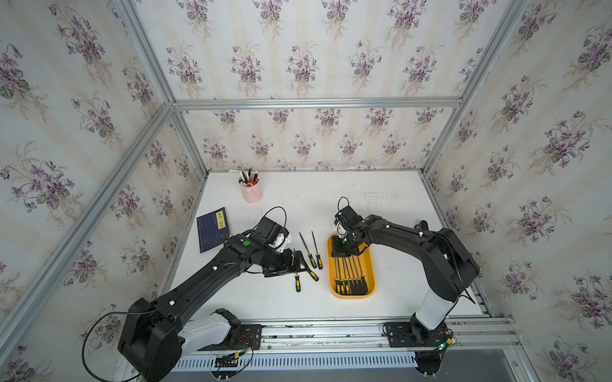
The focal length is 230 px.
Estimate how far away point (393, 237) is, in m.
0.58
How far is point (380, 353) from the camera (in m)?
0.73
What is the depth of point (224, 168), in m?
1.25
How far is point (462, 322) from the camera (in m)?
0.79
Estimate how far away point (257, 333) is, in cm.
75.0
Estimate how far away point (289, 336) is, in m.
0.76
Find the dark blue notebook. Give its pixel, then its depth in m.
(213, 226), 1.003 m
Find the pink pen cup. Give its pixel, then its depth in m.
(253, 194), 1.035 m
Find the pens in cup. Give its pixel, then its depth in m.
(247, 179), 1.068 m
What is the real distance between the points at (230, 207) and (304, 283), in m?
0.49
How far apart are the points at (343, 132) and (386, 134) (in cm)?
20.9
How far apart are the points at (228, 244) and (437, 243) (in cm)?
48.2
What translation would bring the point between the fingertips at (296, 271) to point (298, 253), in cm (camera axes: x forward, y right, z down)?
-6.6, 1.0, -7.5
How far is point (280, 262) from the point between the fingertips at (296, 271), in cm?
10.5
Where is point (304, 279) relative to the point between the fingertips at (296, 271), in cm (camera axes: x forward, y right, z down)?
10.3, 2.6, 6.6
